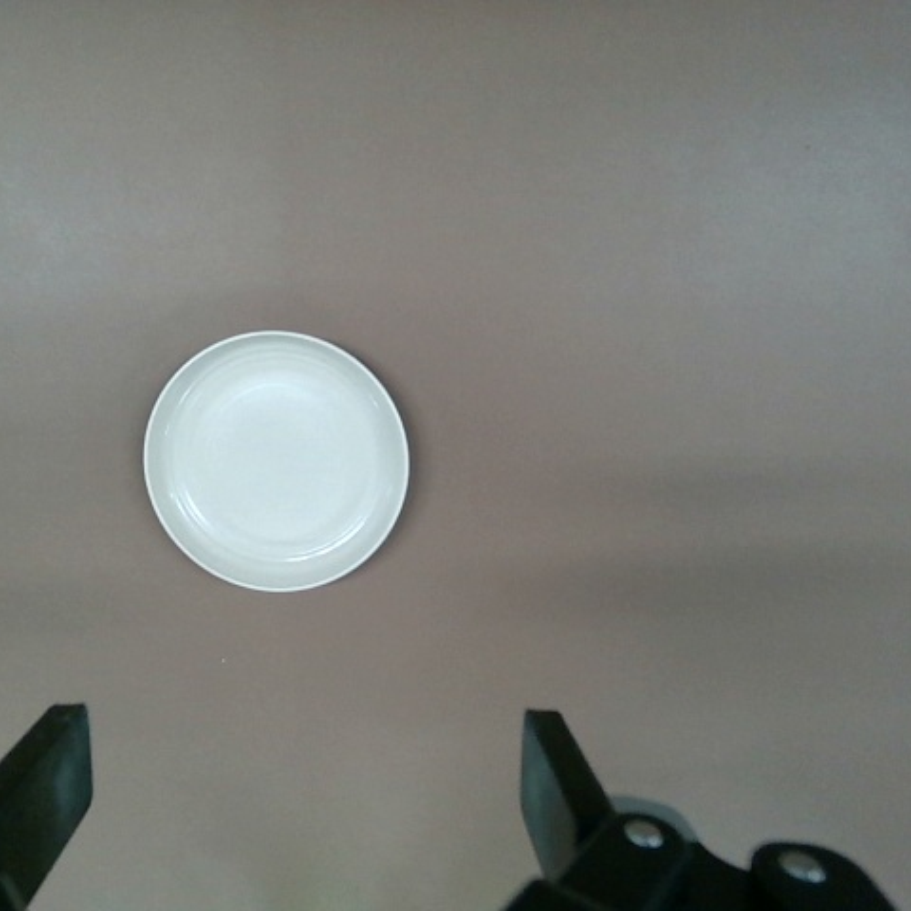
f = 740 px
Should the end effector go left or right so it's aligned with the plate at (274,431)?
left
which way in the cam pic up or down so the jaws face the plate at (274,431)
up
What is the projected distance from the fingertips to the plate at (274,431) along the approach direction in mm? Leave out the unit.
405
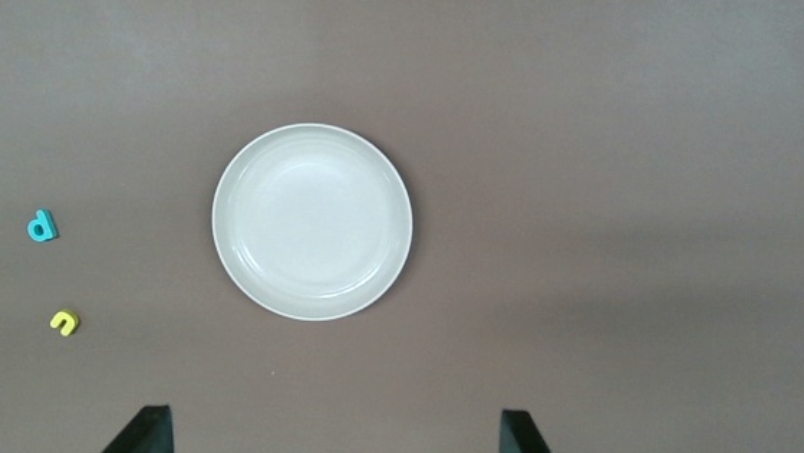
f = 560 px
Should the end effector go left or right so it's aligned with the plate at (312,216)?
left
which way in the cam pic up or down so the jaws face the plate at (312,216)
up
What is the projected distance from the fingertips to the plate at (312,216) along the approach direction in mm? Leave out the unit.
406
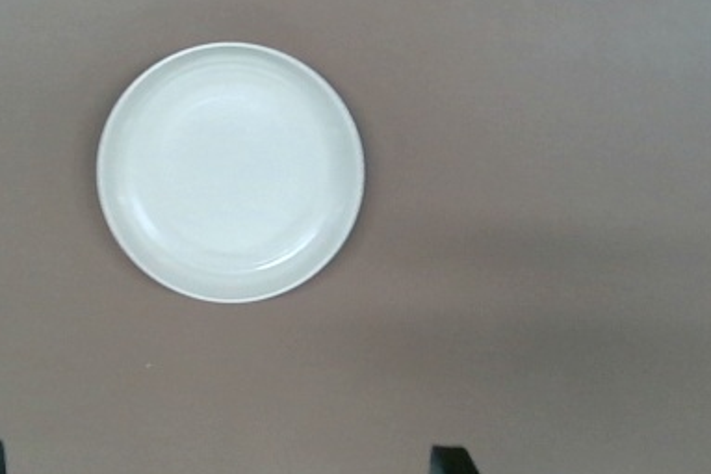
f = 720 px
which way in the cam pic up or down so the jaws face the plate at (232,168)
up
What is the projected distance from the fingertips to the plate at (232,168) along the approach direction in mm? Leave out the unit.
400
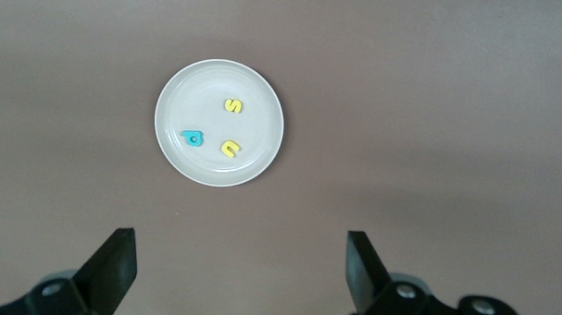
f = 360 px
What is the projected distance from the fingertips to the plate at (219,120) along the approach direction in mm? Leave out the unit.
402
